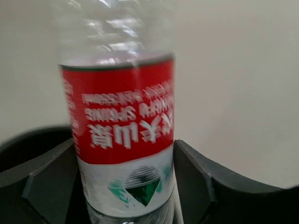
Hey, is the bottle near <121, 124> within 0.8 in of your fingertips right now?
no
